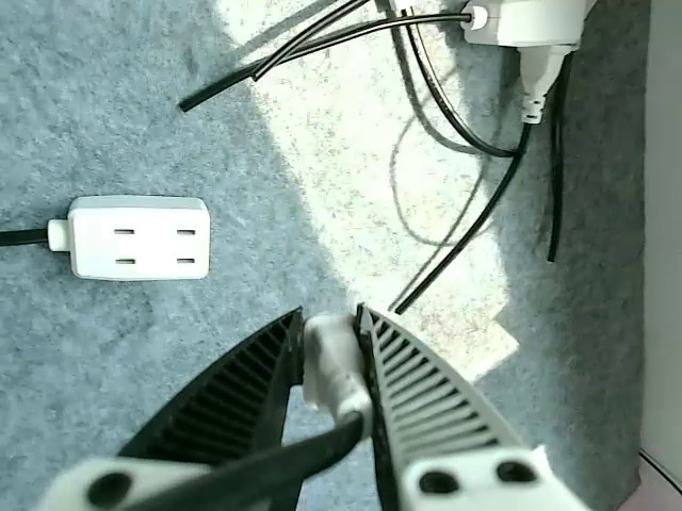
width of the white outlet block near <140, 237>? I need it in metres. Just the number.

0.035

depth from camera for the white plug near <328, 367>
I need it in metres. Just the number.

0.115

